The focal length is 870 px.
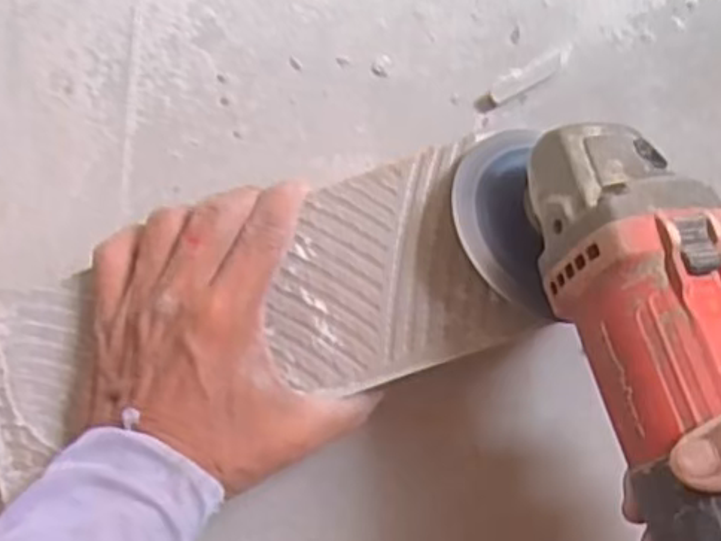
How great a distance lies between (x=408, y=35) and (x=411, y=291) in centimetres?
15.8

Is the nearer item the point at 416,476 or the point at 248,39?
the point at 416,476

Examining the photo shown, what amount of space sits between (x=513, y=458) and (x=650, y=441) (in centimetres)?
15.3

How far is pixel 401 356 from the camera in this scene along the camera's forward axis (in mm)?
401

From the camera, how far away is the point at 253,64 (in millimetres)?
493

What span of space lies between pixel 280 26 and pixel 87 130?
11.9 centimetres

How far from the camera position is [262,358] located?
38.5 centimetres

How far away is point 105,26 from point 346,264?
8.27 inches

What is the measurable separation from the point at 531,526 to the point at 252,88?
0.28 m

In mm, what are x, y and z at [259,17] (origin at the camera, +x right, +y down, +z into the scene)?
(-54, -139, 495)

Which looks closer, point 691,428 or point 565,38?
point 691,428

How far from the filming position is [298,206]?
41.0cm

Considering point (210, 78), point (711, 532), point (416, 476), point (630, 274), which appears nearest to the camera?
point (711, 532)

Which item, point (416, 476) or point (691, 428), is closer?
point (691, 428)

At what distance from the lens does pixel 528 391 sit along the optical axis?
1.470 ft

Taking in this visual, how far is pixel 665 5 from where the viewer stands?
45.6 centimetres

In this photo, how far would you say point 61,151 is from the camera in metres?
0.50

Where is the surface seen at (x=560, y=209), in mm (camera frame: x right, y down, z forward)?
(79, -24, 336)

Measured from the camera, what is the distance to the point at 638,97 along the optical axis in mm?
440

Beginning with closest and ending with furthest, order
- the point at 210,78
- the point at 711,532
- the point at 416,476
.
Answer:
the point at 711,532 → the point at 416,476 → the point at 210,78

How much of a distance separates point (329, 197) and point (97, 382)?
0.423 feet

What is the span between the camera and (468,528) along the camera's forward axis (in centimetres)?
44.3

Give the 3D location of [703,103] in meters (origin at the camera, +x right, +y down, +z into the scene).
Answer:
(0.177, -0.087, 0.431)
